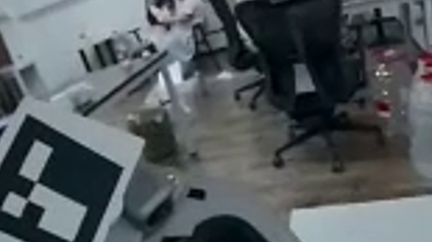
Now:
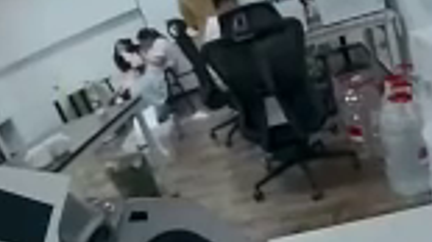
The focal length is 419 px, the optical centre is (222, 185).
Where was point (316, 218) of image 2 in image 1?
[333, 191]
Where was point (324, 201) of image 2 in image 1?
[344, 175]
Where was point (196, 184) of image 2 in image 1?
[216, 145]
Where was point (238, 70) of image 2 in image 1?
[270, 33]
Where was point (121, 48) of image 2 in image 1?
[151, 1]
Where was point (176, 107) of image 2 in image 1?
[202, 64]
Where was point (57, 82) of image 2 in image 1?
[84, 30]
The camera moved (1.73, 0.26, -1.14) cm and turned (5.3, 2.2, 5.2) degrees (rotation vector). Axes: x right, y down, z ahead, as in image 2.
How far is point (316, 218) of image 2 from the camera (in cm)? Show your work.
Match in image 1: (333, 191)
Lens distortion: small
With the camera's turn undone = (333, 191) rotated by (-5.3, -2.2, -5.2) degrees = (318, 220)
Disparity in x = 318 − 316 = 2 px, too small to triangulate
Estimated depth ≈ 215.8 cm
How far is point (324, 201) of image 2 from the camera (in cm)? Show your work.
Match in image 1: (344, 175)
Lens distortion: small
With the camera's turn undone = (344, 175) rotated by (-5.3, -2.2, -5.2) degrees = (327, 203)
Disparity in x = 327 − 324 = 3 px, too small to triangulate
Estimated depth ≈ 225.7 cm
